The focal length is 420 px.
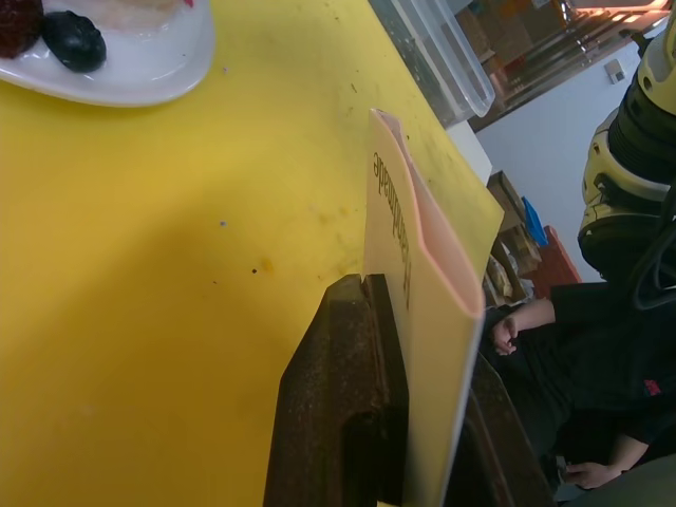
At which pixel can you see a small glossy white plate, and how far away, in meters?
(148,78), 0.127 meters

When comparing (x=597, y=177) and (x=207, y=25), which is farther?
(x=597, y=177)

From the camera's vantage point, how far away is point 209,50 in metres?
0.155

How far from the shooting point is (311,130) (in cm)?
21.2

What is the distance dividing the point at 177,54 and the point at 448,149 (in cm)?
29.8

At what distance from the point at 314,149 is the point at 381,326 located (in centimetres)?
15.5

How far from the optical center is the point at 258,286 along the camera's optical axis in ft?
0.448

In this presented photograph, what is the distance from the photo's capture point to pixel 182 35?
14.3 centimetres

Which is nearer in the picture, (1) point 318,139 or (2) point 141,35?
(2) point 141,35

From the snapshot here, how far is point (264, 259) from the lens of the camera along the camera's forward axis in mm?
145

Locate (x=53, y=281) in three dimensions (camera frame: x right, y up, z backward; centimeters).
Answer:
(-6.4, -0.7, -9.3)

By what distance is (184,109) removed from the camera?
0.150 meters

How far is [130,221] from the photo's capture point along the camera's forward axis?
0.368ft

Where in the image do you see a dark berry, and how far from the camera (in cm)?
(74, 39), 10.2 cm

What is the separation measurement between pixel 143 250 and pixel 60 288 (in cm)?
2.2

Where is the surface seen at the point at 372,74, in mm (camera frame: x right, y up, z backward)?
(26, 135, -317)

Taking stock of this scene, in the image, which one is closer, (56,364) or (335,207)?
(56,364)

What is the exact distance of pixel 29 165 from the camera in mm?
102

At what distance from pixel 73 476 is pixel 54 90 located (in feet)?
0.294
